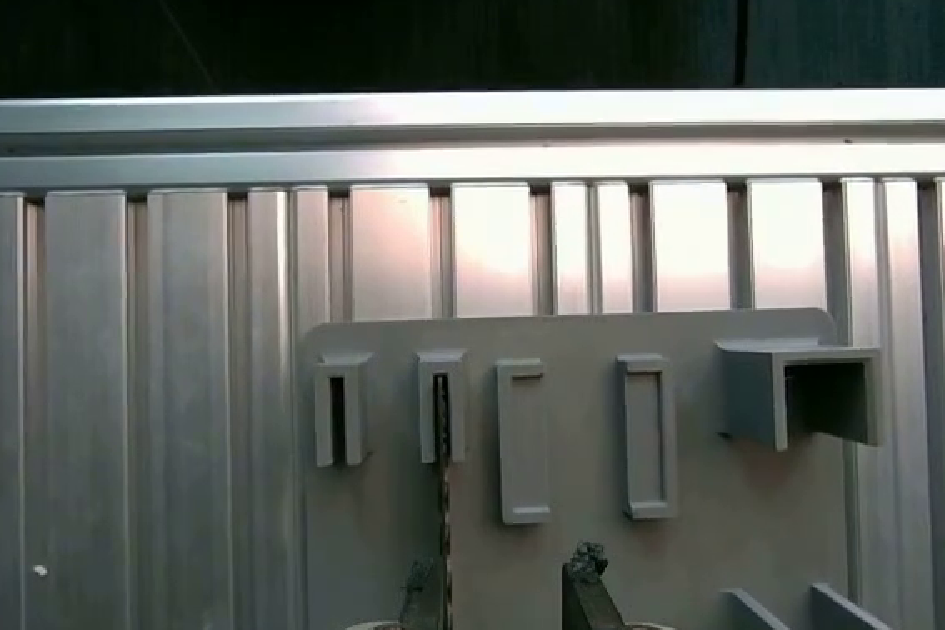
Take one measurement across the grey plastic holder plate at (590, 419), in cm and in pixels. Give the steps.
Physical size ~ 20.7 cm
Edges: (308, 514), (844, 498)
Size in the image = sqrt((844 - 308)**2 + (514 - 498)**2) = 536 px
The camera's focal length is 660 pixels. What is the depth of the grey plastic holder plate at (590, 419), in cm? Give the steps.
Depth = focal length * physical size / size in the image = 660 * 20.7 / 536 = 25.5 cm
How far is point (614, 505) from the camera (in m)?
0.25
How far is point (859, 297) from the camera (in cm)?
26.4
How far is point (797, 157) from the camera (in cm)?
26.5
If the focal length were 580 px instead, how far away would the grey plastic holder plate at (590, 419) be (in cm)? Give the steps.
Depth = focal length * physical size / size in the image = 580 * 20.7 / 536 = 22.4 cm
